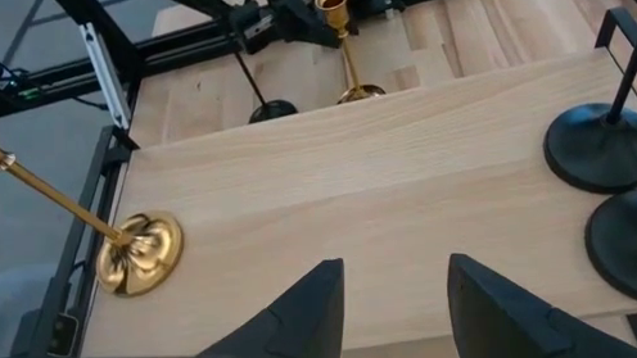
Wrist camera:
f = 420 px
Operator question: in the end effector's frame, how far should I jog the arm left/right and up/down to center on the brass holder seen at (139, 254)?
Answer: The gripper should go 16.6 centimeters to the left and 8.2 centimeters down.
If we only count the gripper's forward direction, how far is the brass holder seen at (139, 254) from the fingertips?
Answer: Still 16.4 centimeters.
